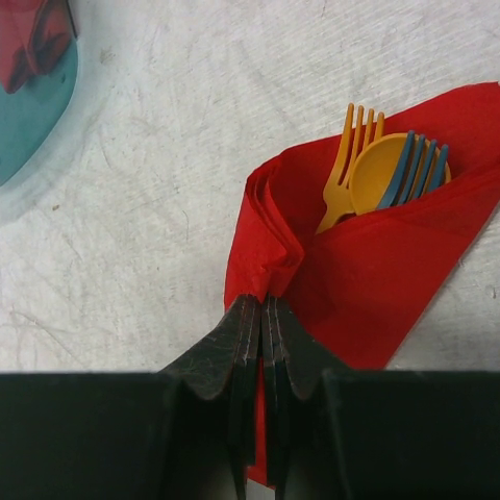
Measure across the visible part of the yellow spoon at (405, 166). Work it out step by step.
True span ≈ 3.5 cm
Opposite edges: (350, 181), (438, 158)
Span in the image = √((438 − 350)² + (181 − 158)²) = 91 px
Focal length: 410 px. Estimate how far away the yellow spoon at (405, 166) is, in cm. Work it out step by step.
Depth = focal length × true span / span in the image = 410 × 3.5 / 91 = 15.8 cm
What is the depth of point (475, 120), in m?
0.159
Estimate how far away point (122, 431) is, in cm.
3.0
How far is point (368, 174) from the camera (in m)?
0.172
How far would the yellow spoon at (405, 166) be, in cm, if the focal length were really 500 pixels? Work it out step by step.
Depth = focal length × true span / span in the image = 500 × 3.5 / 91 = 19.2 cm
